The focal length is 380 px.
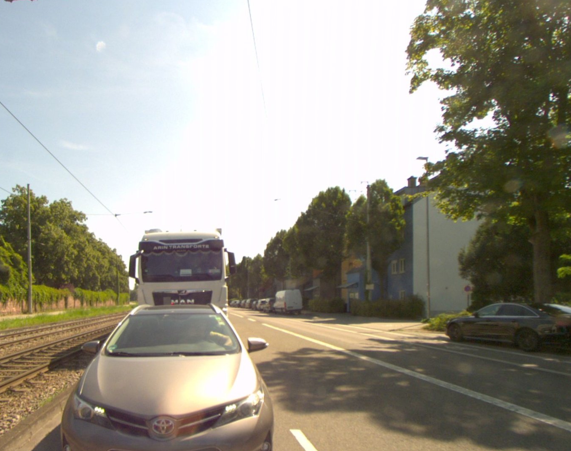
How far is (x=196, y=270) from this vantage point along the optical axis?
9.99 meters

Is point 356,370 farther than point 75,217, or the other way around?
point 75,217

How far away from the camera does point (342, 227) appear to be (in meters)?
42.2

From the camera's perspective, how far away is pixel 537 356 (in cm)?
1247

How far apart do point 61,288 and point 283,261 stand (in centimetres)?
3372

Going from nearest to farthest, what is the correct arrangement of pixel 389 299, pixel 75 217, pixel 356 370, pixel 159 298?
pixel 356 370, pixel 159 298, pixel 389 299, pixel 75 217

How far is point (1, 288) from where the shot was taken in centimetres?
2426

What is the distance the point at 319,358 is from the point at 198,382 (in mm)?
7599

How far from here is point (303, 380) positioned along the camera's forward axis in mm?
7433

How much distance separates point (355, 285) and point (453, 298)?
787 cm

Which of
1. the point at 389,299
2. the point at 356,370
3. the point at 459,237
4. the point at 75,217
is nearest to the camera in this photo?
the point at 356,370

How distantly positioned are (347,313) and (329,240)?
813cm

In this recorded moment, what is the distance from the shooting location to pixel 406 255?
3573 centimetres

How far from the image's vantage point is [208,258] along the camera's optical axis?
10.2 m

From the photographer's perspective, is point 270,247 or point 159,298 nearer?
point 159,298

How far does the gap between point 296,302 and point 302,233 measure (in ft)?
26.1

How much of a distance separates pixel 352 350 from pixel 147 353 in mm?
8581

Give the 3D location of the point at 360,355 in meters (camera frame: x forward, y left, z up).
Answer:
(10.90, -2.01, -3.57)

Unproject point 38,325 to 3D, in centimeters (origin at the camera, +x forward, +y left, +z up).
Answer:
(1800, 1338, -515)

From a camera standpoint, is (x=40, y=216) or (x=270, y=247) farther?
(x=270, y=247)

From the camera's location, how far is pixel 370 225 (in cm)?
3309

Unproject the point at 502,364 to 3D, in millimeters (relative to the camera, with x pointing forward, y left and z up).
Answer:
(10759, -5281, -3576)

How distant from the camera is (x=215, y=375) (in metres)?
3.25
